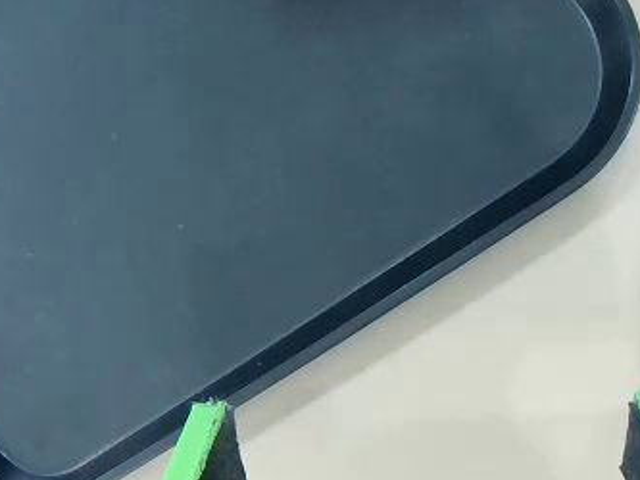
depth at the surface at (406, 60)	26.1 cm.
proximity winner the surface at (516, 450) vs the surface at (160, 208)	The surface at (516, 450).
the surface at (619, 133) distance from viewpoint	22.6 cm.
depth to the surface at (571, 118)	24.2 cm.
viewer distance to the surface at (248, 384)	25.2 cm.
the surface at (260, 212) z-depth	27.0 cm.
